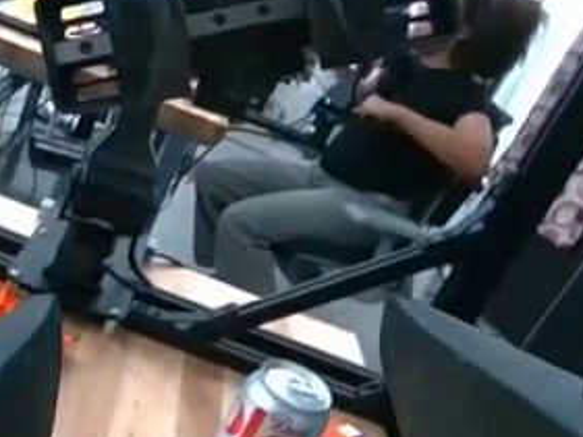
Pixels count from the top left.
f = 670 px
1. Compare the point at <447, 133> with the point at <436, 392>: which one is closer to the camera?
The point at <436, 392>.
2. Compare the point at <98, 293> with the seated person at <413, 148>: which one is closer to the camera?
The point at <98, 293>.
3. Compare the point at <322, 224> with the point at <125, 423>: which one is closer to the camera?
The point at <125, 423>.
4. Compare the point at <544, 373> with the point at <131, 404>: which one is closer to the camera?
The point at <544, 373>.
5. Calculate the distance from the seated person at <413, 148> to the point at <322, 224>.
0.34 m.
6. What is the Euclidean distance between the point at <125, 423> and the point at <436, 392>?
0.51 m.
